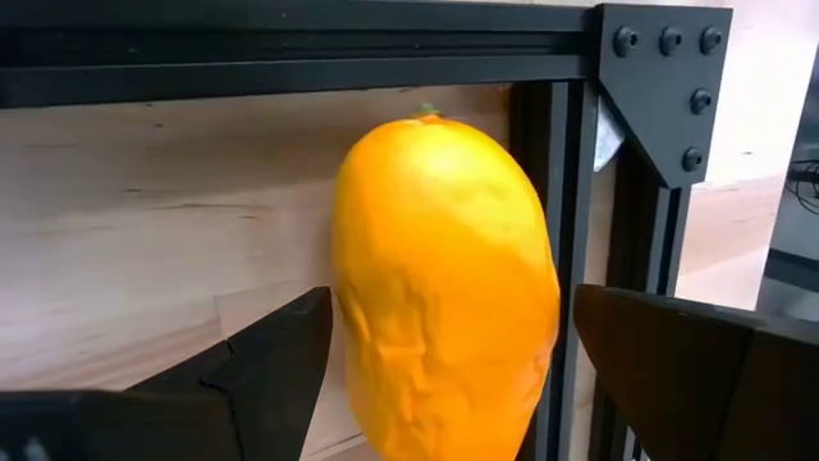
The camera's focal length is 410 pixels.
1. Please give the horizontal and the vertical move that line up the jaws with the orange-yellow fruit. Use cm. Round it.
1 cm to the left; 1 cm up
